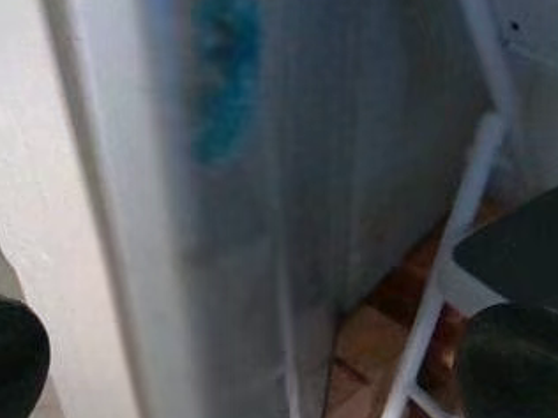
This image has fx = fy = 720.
Of the pair the spot at pixel x=410, y=180 and the spot at pixel x=481, y=179, the one farther out is the spot at pixel x=410, y=180.
Of the spot at pixel x=504, y=140 and the spot at pixel x=498, y=318, the camera is closer to the spot at pixel x=498, y=318.
Measured from the camera, the spot at pixel x=377, y=339 is 829 millimeters away.
Of the spot at pixel x=405, y=203 and the spot at pixel x=518, y=387, nearest the camera position is the spot at pixel x=518, y=387.
Taking depth into account, the spot at pixel x=498, y=318 and the spot at pixel x=481, y=179 are 572 millimeters apart.
